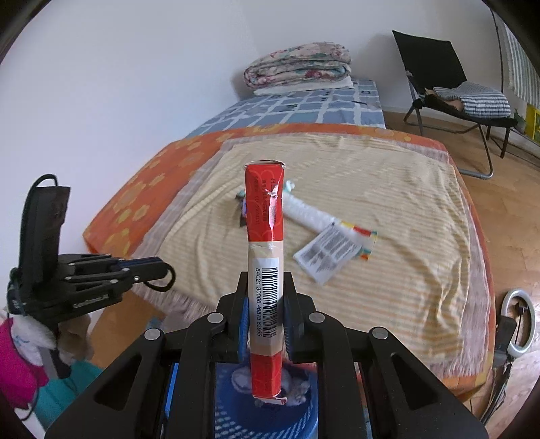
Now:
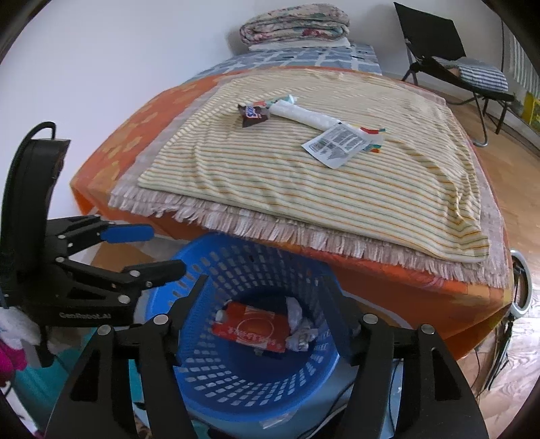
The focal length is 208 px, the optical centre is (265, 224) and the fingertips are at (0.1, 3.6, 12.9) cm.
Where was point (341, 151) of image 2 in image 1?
[330, 261]
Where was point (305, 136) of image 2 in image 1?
[298, 240]
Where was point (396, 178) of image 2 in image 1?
[379, 288]
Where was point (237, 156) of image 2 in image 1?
[235, 260]
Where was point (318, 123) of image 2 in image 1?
[312, 224]
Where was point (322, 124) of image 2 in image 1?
[315, 226]
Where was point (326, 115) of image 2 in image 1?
[321, 211]
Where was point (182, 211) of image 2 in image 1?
[188, 314]
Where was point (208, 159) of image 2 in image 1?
[209, 260]
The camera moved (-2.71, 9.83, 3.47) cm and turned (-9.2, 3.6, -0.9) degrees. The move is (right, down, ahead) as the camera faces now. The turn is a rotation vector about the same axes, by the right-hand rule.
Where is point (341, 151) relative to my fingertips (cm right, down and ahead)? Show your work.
Same point in image 1: (330, 261)
Lens distortion: too large to triangulate
Estimated depth ≈ 23.9 cm
Right of the camera ≈ 9.5 cm
Down from the camera ≈ -9.2 cm
From the fingertips = (right, down, depth) - fingertips = (9.5, -9.2, 23.9) - (0.1, 3.6, 12.9) = (9.4, -12.8, 11.0) cm
Between the fingers? no
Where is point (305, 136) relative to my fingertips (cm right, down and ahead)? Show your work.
Same point in image 1: (298, 240)
Lens distortion: too large to triangulate
Estimated depth ≈ 26.9 cm
Right of the camera ≈ 5.6 cm
Down from the camera ≈ -12.2 cm
From the fingertips = (right, down, depth) - fingertips = (5.6, -12.2, 26.9) - (0.1, 3.6, 12.9) = (5.5, -15.8, 14.0) cm
Between the fingers? no
